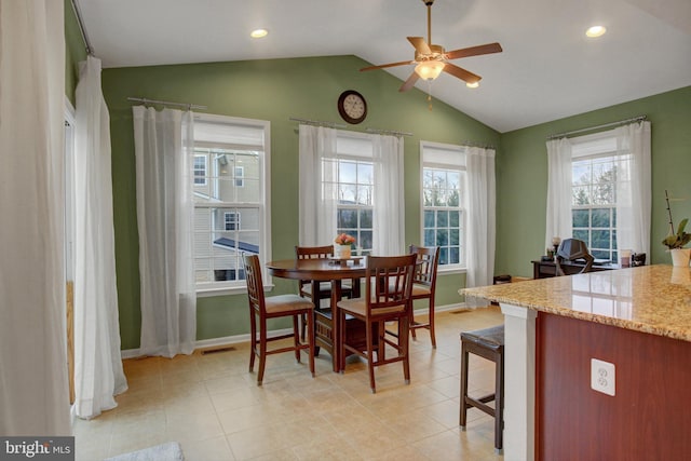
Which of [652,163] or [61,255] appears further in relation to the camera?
[652,163]

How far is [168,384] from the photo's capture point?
3025 mm

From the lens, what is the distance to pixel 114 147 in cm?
358

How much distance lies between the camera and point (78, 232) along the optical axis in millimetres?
2525

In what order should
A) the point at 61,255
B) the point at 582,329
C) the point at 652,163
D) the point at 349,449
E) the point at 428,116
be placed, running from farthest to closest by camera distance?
the point at 428,116, the point at 652,163, the point at 349,449, the point at 582,329, the point at 61,255

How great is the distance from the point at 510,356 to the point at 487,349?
46 cm

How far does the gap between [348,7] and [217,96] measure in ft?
5.14

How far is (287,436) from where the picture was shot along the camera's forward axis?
7.49ft

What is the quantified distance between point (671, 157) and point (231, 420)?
498 cm

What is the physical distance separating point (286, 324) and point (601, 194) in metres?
4.17

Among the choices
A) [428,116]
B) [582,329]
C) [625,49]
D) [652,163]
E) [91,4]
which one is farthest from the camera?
[428,116]

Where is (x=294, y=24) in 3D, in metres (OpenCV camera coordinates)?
(-0.47, -1.89, 3.52)

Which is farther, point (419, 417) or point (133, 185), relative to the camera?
point (133, 185)

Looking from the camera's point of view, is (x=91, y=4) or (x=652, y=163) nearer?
(x=91, y=4)

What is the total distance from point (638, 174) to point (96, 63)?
17.3ft

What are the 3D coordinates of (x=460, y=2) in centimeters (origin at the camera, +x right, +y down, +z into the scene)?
(99, -197, 333)

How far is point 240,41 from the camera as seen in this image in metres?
3.59

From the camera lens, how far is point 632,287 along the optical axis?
1853 mm

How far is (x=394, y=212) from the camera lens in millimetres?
4816

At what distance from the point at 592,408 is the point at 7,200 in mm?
1943

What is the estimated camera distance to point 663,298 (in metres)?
1.57

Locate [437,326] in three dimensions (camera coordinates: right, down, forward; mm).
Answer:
(1112, 1158, 4633)

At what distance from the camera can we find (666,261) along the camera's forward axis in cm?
413
